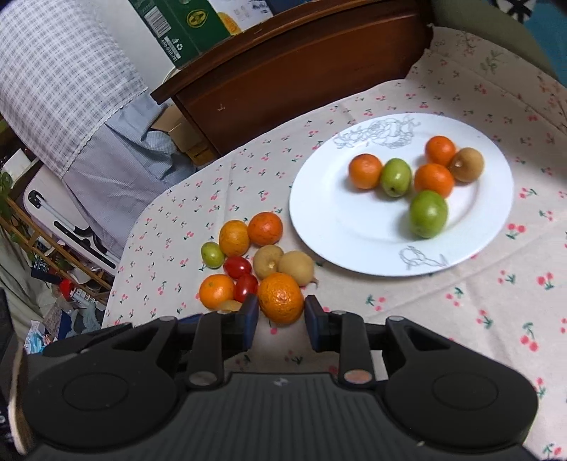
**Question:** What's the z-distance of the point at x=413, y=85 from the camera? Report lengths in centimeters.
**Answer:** 30.5

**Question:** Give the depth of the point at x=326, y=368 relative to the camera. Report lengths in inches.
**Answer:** 6.0

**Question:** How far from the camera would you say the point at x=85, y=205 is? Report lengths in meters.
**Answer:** 0.596

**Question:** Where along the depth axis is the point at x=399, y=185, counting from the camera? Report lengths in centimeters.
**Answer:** 19.0

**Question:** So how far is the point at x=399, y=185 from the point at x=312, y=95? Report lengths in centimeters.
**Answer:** 27.9

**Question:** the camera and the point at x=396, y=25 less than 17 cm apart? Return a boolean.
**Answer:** false

